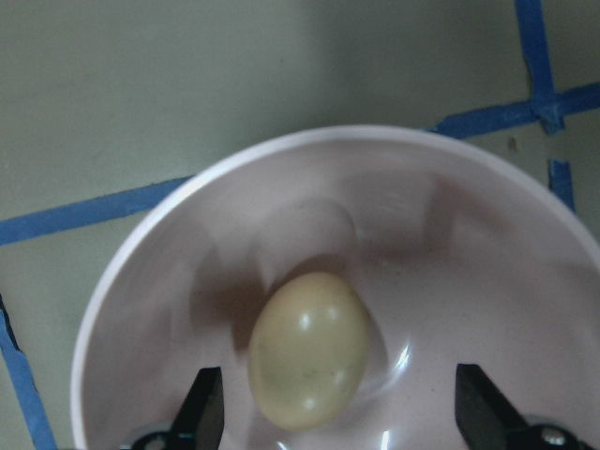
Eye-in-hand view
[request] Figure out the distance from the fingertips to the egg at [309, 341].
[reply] approx. 2.4 centimetres
